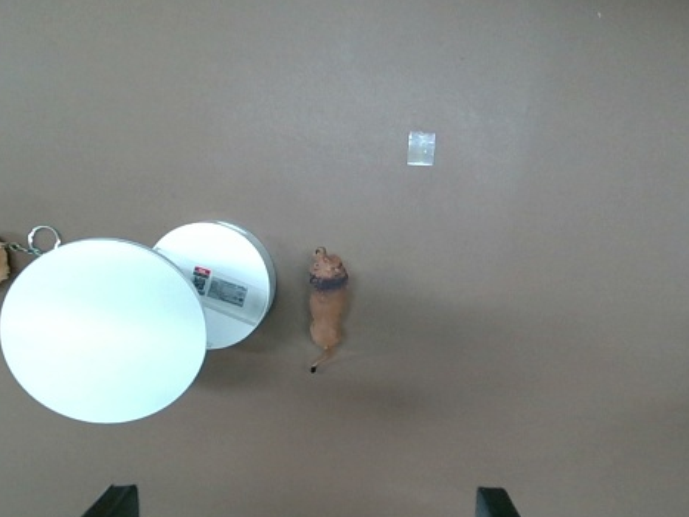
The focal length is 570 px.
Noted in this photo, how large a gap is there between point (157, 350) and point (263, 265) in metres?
0.183

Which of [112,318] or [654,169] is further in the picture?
[654,169]

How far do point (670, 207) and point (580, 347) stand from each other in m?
0.155

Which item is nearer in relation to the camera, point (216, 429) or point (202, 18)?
point (202, 18)

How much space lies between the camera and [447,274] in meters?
0.547

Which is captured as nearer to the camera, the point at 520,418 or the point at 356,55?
the point at 356,55

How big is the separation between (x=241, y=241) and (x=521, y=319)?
276 millimetres

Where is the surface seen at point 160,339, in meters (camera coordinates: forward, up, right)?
(0.341, -0.048, -0.111)

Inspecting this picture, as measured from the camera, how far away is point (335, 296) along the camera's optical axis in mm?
495

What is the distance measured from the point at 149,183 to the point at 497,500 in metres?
0.482

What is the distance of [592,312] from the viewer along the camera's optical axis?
547 mm

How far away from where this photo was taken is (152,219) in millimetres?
548

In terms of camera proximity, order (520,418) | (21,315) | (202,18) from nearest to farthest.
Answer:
(21,315) < (202,18) < (520,418)

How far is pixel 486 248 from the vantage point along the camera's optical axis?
0.543m

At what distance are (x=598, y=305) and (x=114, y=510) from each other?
0.511 metres

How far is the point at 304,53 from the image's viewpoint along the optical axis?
525 mm

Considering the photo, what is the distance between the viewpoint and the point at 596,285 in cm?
54.4

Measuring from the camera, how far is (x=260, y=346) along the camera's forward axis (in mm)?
560

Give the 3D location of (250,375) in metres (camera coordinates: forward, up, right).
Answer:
(0.564, -0.117, -0.094)

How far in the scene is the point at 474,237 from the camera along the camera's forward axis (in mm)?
542

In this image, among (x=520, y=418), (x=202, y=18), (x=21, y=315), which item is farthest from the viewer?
(x=520, y=418)

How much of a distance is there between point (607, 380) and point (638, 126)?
0.796 feet

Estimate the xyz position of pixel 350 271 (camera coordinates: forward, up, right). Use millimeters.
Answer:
(549, -12, 6)
